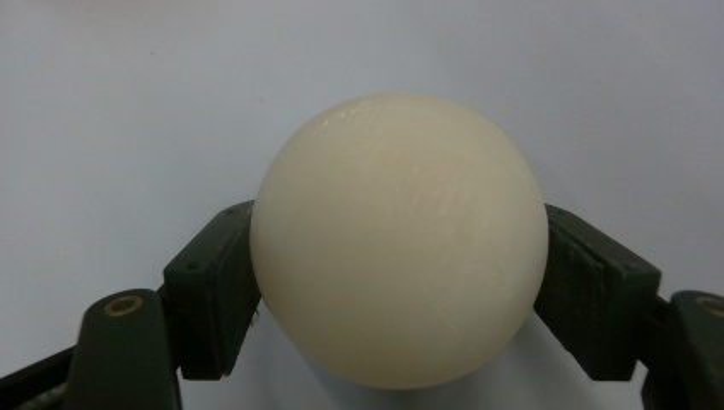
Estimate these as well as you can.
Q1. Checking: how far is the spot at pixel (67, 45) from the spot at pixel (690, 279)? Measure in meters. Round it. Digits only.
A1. 0.21

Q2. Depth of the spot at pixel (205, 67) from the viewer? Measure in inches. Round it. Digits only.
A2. 5

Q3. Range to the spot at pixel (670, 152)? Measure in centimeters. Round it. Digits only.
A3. 11

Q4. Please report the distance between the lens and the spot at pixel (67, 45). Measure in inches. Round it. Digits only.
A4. 5

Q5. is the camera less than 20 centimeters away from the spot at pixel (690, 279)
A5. Yes.

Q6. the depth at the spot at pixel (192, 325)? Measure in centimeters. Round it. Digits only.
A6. 7

